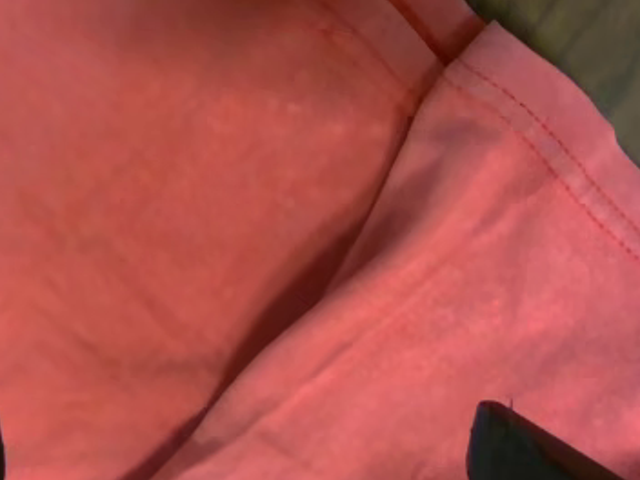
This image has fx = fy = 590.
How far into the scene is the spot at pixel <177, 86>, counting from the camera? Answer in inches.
7.6 in
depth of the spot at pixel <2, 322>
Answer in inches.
8.8 in
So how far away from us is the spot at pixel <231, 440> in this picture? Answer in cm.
21.8 cm
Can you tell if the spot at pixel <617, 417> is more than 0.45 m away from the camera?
No
